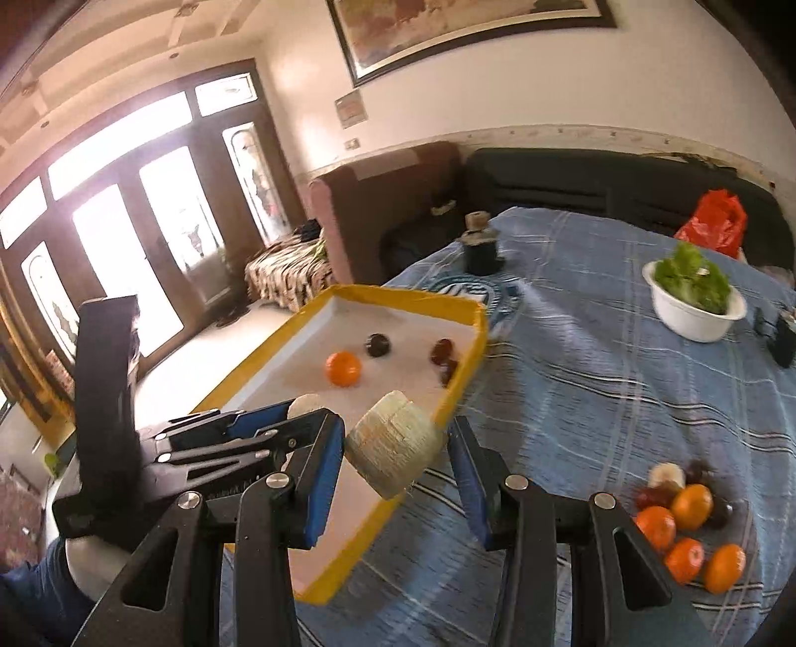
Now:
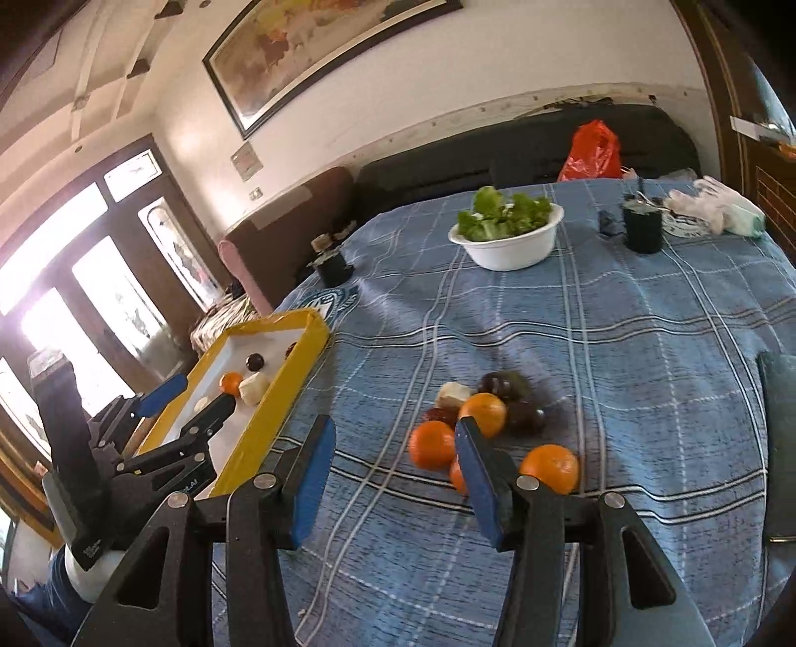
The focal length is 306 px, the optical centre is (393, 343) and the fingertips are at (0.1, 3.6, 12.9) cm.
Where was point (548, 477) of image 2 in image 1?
[732, 575]
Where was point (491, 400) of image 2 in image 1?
[706, 494]
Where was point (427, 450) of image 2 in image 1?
[655, 540]
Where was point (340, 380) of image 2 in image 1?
[527, 415]
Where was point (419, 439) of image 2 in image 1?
[651, 527]
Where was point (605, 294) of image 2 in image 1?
[762, 401]
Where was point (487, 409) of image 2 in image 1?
[704, 503]
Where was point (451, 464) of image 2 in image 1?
[670, 553]
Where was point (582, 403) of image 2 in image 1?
[751, 508]
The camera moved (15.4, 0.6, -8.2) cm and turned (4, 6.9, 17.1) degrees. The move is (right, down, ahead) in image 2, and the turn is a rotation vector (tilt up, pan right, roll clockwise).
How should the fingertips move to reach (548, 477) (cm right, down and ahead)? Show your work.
Same point in image 1: (732, 575)
Lens distortion: too large to triangulate
Estimated depth ≈ 14.5 cm
Right of the camera ≈ 8.8 cm
Down from the camera ≈ 7.6 cm
Offset = (right, down, depth) − fingertips = (8.8, 7.6, 14.5) − (0.1, 3.6, 12.9) = (8.7, 4.0, 1.6) cm
If I closed now, would that point be between the fingertips? no
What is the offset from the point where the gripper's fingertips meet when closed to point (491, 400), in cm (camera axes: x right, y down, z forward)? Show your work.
Same point in image 1: (706, 494)
Lens distortion: too large to triangulate
Estimated depth ≈ 20.2 cm
Right of the camera ≈ 6.8 cm
Down from the camera ≈ 4.0 cm
Offset = (right, down, depth) − fingertips = (6.8, 4.0, 20.2) − (0.1, 3.6, 12.9) = (6.7, 0.4, 7.3) cm
If I closed now, would that point be between the fingertips? no
